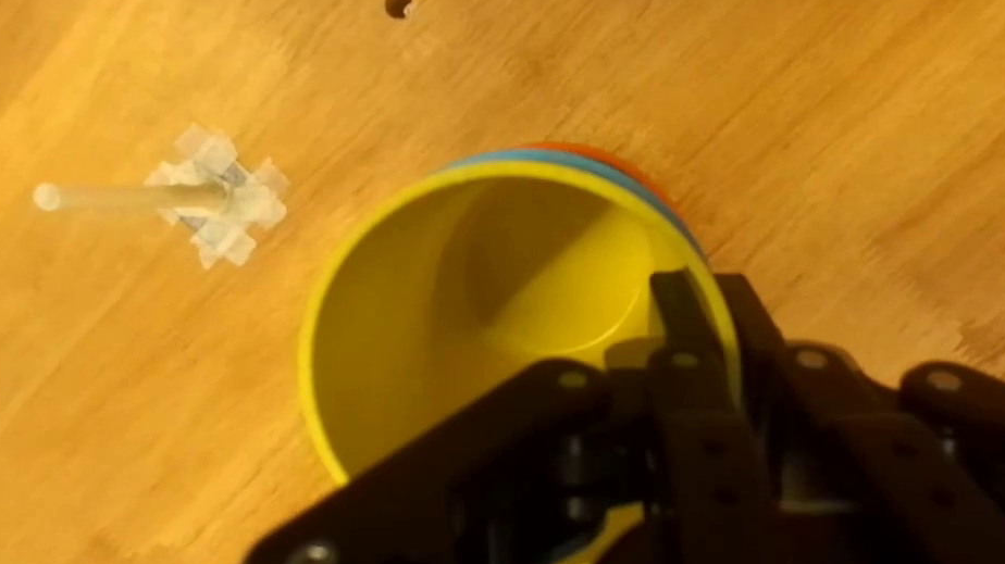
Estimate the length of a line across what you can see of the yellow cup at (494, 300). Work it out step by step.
Actual span ≈ 7.8 cm
Endpoints: (299, 341), (703, 258)
Span in the image = √((703 - 299)² + (341 - 258)²) = 412 px
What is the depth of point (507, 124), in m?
0.287
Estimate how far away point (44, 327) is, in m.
0.319
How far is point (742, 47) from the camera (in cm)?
27.5
